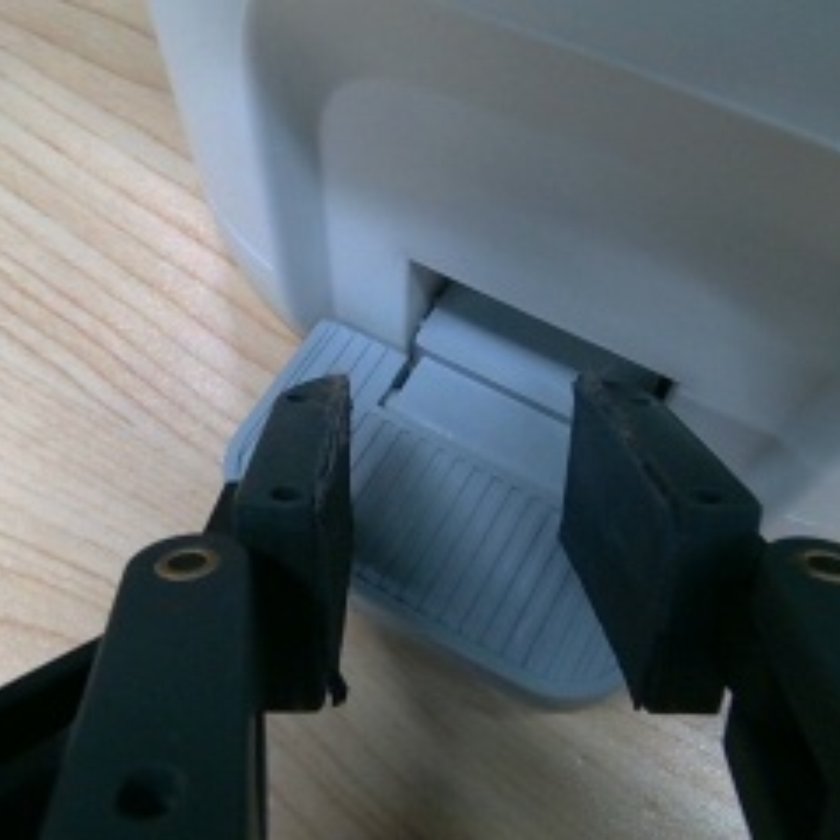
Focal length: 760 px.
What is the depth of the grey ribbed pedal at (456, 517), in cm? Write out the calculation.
Physical span ≈ 2.7 cm
Endpoints: (381, 605), (502, 465)
Span in pixels = √((502 − 381)² + (605 − 465)²) = 185 px
Depth = focal length × physical span / span in pixels = 760 × 2.7 / 185 = 11.1 cm
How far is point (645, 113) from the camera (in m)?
0.064
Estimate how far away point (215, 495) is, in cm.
12.5
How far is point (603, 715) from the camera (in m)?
0.109
